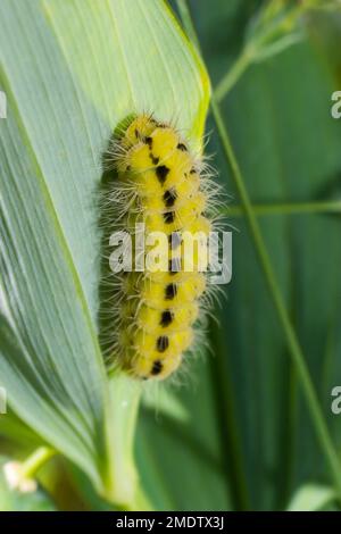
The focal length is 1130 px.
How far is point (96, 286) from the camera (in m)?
0.084
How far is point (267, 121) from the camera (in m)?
0.113
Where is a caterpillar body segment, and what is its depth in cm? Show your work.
Position in the image: (174, 215)
Edges: (156, 378), (158, 122)
Span in the image = √((158 − 156)² + (378 − 122)²) = 256 px
Actual span ≈ 1.9 cm
Depth = focal length × actual span / span in the image = 1130 × 1.9 / 256 = 8.4 cm
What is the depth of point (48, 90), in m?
0.074
